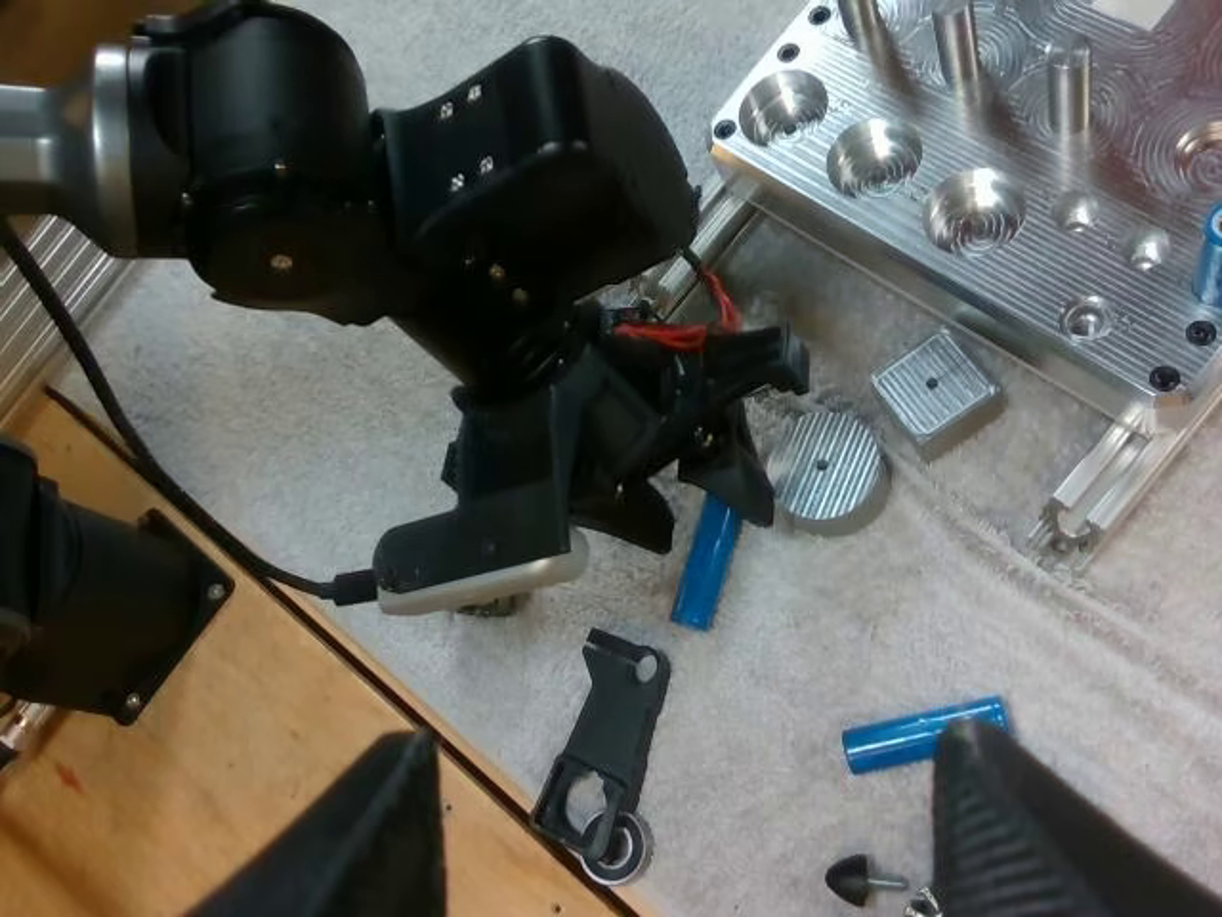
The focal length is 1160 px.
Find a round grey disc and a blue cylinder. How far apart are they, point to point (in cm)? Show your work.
Round grey disc: at (829, 476), depth ≈ 49.9 cm
Blue cylinder: at (905, 740), depth ≈ 46.7 cm
Difference across the image ≈ 10.8 cm
Depth difference = 49.9 - 46.7 = 3.2 cm
Total distance = sqrt(difference across the image^2 + depth difference^2) = sqrt(10.8^2 + 3.2^2) = 11.3 cm
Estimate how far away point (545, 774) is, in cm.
52.8
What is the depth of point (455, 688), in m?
0.557
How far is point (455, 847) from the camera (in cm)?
53.0
